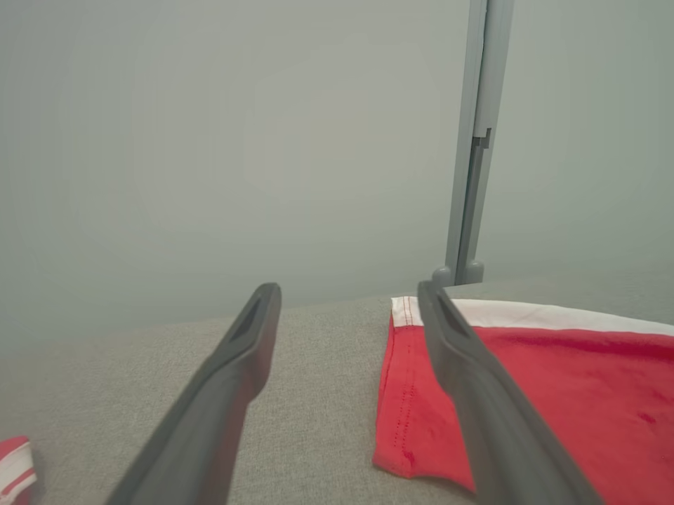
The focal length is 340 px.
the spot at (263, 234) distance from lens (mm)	611
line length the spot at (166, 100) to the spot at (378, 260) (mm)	430
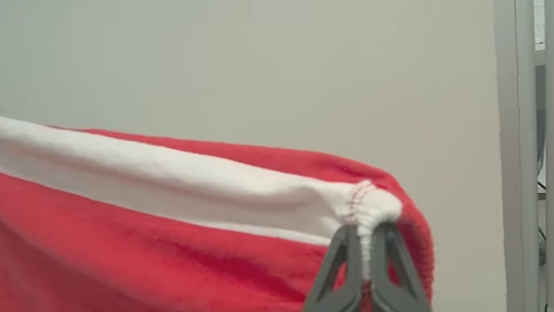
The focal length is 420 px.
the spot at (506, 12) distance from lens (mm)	366
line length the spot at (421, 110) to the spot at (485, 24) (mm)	102
